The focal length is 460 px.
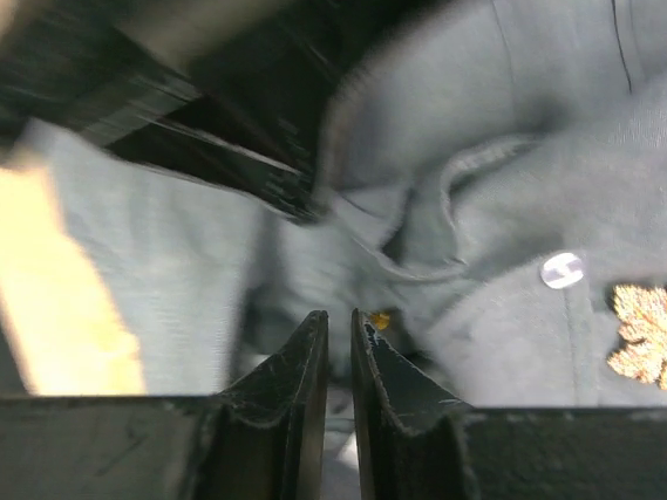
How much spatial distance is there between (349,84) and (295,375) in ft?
0.185

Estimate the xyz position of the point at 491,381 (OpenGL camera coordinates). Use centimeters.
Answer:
(5.0, -4.2, -14.4)

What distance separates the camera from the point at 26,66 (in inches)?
2.78

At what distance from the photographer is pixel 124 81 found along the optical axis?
0.081 metres

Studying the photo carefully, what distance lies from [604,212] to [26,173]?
0.213 meters

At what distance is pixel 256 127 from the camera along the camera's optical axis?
115mm

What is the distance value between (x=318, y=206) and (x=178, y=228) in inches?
2.43

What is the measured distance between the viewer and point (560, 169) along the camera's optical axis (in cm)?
13.1

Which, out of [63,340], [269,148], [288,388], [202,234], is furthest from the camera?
[63,340]

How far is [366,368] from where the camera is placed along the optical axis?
105mm

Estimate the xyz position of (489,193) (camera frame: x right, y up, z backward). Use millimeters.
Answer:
(47, 17, -139)

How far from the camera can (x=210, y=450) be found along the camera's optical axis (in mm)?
42

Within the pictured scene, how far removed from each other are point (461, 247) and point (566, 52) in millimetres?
79

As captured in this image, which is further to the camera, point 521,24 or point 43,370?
point 43,370

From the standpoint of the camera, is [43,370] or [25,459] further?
[43,370]

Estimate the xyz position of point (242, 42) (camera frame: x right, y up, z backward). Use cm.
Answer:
(-1.3, 2.9, -6.5)

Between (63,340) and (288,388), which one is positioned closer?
(288,388)

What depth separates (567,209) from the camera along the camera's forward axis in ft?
0.440

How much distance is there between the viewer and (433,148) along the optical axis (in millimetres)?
165

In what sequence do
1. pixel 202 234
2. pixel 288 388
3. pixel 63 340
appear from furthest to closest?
pixel 63 340
pixel 202 234
pixel 288 388

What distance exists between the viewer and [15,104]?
0.079 meters

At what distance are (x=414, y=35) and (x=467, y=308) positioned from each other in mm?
95

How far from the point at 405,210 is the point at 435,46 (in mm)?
59
